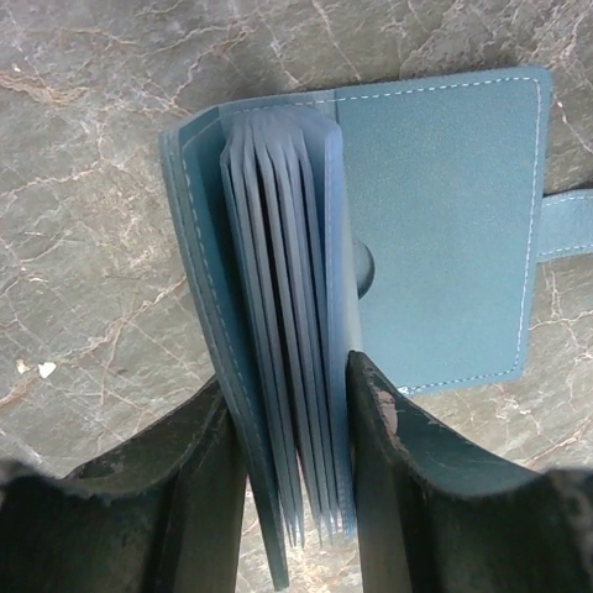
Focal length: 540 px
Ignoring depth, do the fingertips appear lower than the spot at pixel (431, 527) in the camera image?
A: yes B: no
B: no
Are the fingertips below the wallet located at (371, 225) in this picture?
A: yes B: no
A: yes
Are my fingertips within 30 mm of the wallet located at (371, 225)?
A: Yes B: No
B: No
